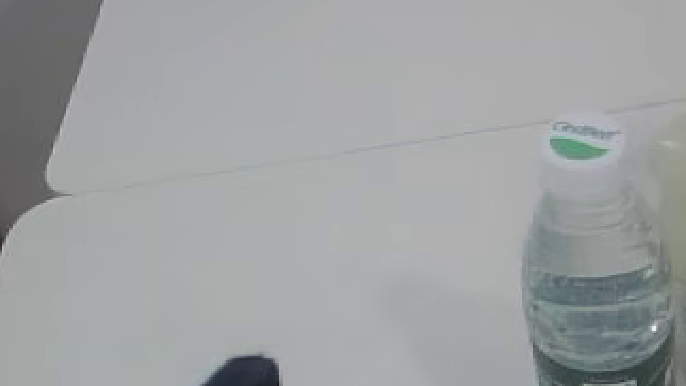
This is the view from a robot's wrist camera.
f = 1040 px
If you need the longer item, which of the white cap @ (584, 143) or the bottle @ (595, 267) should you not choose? the white cap
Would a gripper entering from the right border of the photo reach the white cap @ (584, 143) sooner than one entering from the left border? yes
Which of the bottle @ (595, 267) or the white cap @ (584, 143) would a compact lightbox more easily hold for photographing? the white cap
